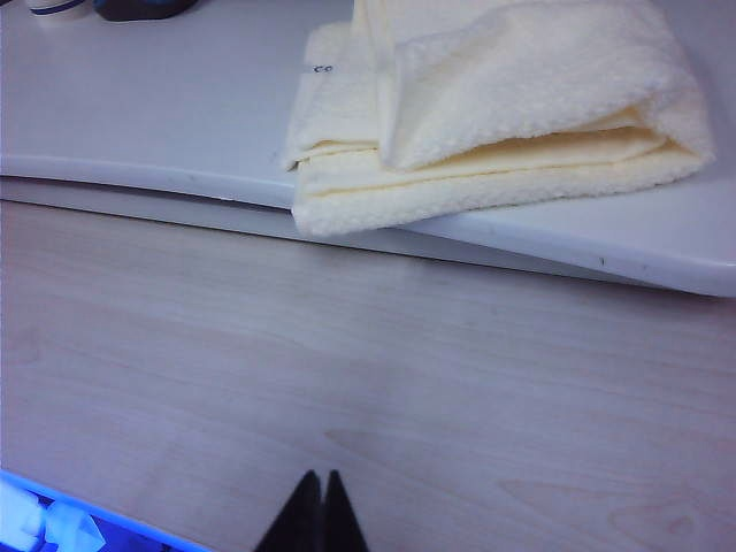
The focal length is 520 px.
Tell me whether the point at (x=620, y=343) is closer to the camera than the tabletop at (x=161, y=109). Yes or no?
Yes
